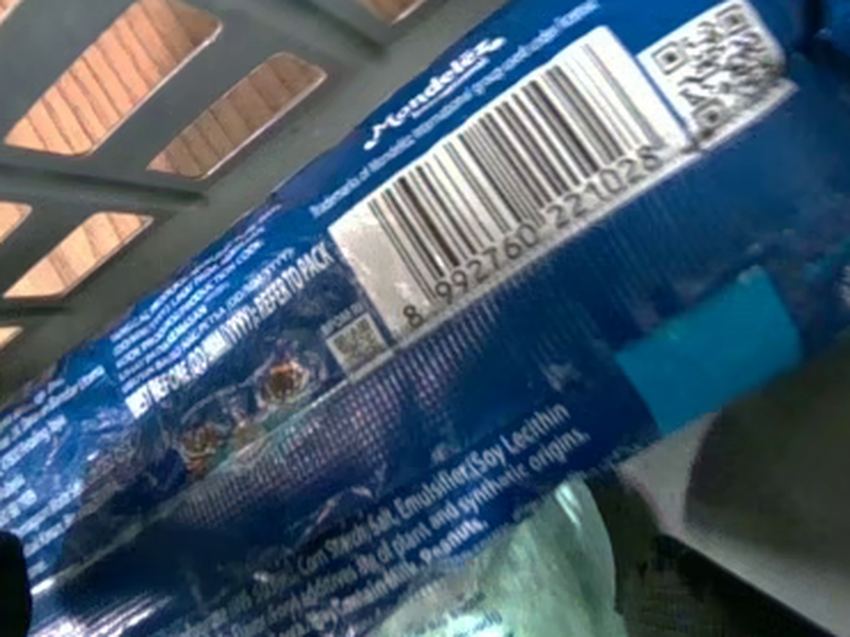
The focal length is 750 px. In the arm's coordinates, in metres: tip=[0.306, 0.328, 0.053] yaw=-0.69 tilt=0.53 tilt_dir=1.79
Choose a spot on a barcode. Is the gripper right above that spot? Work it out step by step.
Barcode: at (576, 140)
Spot straight below the gripper: (317, 576)
Gap right in the image ≈ 0.029 m
Gap up in the image ≈ 0.053 m
Image right, in the arm's axes = (cos(yaw), sin(yaw)) = (cos(-0.69), sin(-0.69)) = (0.771, -0.637)
Image up, in the arm's axes = (-sin(yaw), cos(yaw)) = (0.637, 0.771)
Move = gap right * image right + gap up * image up = 0.029 * (0.771, -0.637) + 0.053 * (0.637, 0.771) = (0.056, 0.022) m
New position = tip + move = (0.306, 0.328) + (0.056, 0.022) = (0.362, 0.350) m
Distance to move = sqrt(0.056^2 + 0.022^2) = 0.060 m
Lined up (within 0.02 m)? 0.060 >= 0.02, so no
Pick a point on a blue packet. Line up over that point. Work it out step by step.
Blue packet: at (663, 189)
Spot straight below the gripper: (317, 576)
Gap right in the image ≈ 0.037 m
Gap up in the image ≈ 0.049 m
Image right, in the arm's axes = (cos(yaw), sin(yaw)) = (cos(-0.69), sin(-0.69)) = (0.771, -0.637)
Image up, in the arm's axes = (-sin(yaw), cos(yaw)) = (0.637, 0.771)
Move = gap right * image right + gap up * image up = 0.037 * (0.771, -0.637) + 0.049 * (0.637, 0.771) = (0.060, 0.014) m
New position = tip + move = (0.306, 0.328) + (0.060, 0.014) = (0.366, 0.342) m
Distance to move = sqrt(0.060^2 + 0.014^2) = 0.062 m
Lined up to begin with (within 0.02 m)? 0.062 >= 0.02, so no
